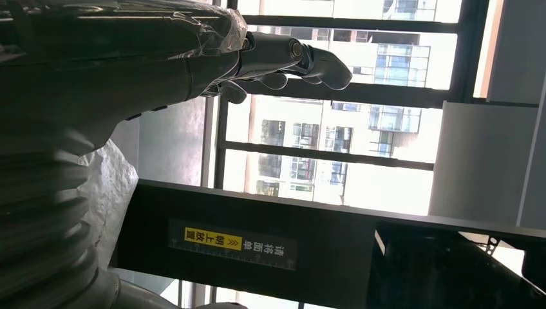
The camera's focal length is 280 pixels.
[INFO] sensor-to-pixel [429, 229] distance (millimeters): 362
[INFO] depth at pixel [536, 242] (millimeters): 340
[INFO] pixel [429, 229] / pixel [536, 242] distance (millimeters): 122
